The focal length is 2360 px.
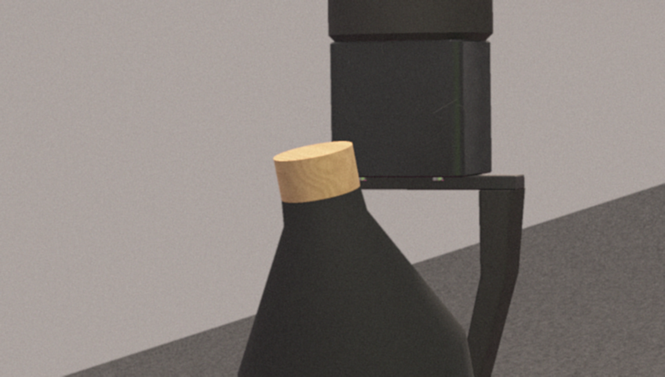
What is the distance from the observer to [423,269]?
5922mm

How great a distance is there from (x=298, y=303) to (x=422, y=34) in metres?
0.158

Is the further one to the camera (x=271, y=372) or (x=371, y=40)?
(x=371, y=40)

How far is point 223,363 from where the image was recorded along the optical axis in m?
5.353

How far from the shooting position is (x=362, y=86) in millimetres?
990

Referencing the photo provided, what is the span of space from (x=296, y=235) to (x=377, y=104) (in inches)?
5.10

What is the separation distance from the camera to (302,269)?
86.8 cm

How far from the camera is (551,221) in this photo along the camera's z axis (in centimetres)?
620.2

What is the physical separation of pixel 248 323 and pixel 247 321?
0.029 metres

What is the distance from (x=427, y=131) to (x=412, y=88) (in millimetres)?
19

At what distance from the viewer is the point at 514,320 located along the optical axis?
5239 mm

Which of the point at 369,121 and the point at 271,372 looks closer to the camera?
the point at 271,372

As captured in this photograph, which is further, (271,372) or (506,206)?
(506,206)

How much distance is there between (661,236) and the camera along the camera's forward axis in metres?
5.782

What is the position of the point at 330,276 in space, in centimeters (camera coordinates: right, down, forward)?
(-0.1, 3.2, 86.4)

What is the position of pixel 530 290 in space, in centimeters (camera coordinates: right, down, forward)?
(46.0, 23.7, 548.3)

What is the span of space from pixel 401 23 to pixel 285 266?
14.5 cm

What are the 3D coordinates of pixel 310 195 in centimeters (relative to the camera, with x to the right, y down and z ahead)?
(-0.8, 0.2, 86.9)

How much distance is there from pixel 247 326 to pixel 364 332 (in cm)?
482.9

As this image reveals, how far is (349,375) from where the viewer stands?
85.2cm

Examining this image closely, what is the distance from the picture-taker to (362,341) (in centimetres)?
85.6
